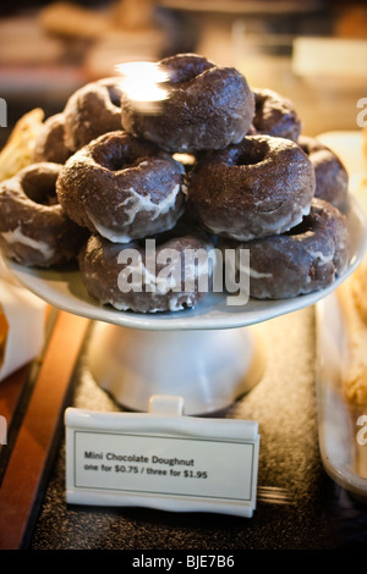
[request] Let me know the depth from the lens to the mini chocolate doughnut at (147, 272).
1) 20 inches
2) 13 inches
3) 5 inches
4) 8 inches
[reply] 1)
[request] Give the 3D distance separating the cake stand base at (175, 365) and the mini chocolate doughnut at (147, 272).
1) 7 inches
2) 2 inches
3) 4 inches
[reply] 3)
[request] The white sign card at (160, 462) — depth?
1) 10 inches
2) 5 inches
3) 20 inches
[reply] 3)
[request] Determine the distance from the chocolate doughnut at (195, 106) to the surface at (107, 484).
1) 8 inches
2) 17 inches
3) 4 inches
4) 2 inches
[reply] 1)
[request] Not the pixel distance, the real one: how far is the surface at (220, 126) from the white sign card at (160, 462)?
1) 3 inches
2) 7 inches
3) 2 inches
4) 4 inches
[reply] 2)
